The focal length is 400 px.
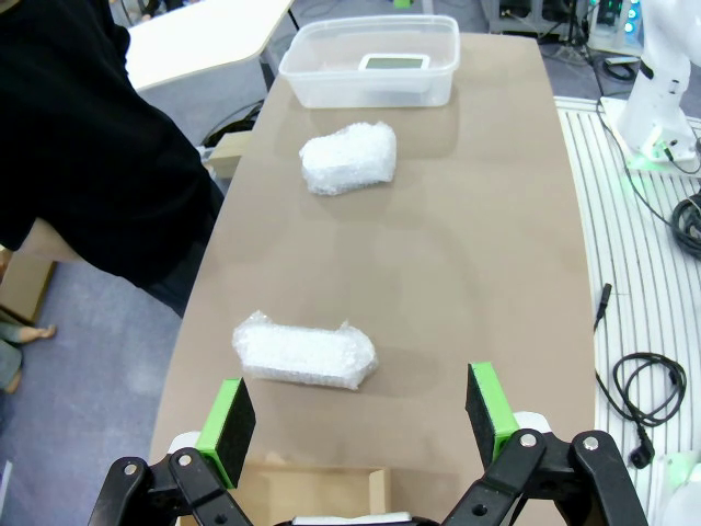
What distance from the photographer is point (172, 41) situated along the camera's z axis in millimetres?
1104

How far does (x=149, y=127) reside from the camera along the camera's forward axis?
607mm

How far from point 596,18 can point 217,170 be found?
248.9cm

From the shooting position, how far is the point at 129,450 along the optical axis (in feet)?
4.723

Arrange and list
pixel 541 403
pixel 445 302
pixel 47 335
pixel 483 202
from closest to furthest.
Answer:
pixel 541 403
pixel 445 302
pixel 483 202
pixel 47 335

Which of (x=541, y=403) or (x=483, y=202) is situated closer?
(x=541, y=403)

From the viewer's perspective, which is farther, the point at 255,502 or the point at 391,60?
the point at 391,60

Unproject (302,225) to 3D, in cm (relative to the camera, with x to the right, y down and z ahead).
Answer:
(-8.1, -7.0, 62.1)

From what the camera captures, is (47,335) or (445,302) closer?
(445,302)

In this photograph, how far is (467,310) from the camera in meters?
0.511

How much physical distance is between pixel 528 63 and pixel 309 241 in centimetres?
60.9

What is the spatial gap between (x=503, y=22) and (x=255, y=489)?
265.9 centimetres

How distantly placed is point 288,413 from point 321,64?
711mm

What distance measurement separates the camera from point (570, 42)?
185.8 cm

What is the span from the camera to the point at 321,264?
1.909 ft

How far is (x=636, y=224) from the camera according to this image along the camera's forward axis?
2.147 feet

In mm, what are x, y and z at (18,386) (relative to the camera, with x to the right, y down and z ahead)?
(-2027, 702, 1703)

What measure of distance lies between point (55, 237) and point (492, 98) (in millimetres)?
837

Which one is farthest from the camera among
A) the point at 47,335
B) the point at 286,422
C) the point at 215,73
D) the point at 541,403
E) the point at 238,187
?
the point at 215,73

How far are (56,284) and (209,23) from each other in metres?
1.861

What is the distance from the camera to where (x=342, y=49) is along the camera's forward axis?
2.555ft

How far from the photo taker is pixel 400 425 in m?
0.459

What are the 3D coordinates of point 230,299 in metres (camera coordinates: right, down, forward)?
(-0.187, 0.045, 0.583)
